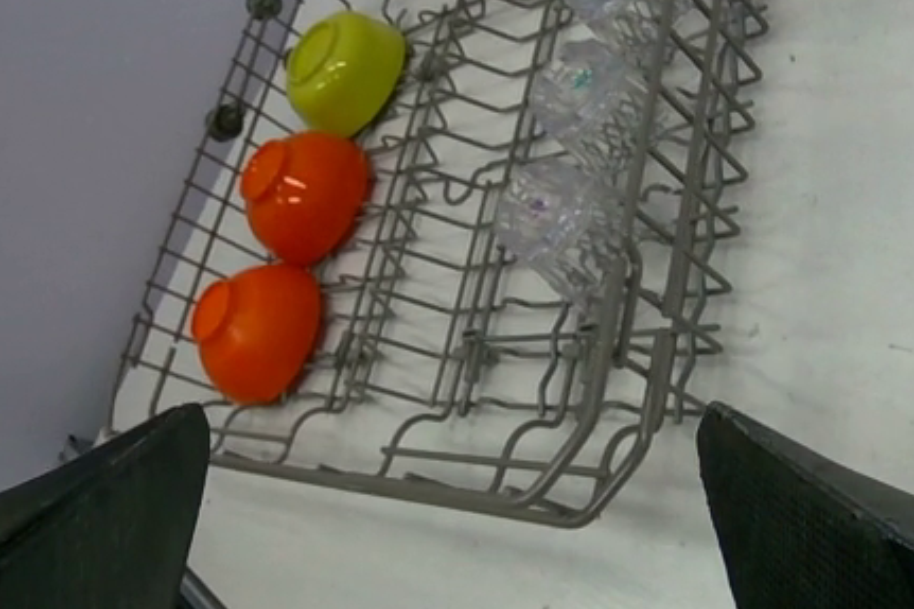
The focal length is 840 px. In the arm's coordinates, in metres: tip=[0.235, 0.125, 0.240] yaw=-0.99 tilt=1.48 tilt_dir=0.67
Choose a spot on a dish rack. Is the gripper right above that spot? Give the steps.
Dish rack: at (454, 389)
Spot straight below the gripper: (901, 590)
Error right in the image: about -0.207 m
Error up in the image: about 0.142 m
Image right, in the arm's axes = (cos(yaw), sin(yaw)) = (cos(-0.99), sin(-0.99)) = (0.549, -0.836)
Image up, in the arm's axes = (-sin(yaw), cos(yaw)) = (0.836, 0.549)
Move = error right * image right + error up * image up = -0.207 * (0.549, -0.836) + 0.142 * (0.836, 0.549) = (0.005, 0.251) m
New position = tip + move = (0.235, 0.125) + (0.005, 0.251) = (0.240, 0.376) m
Length of the move = sqrt(0.005^2 + 0.251^2) = 0.251 m
Lined up (within 0.02 m)? 0.251 >= 0.02, so no
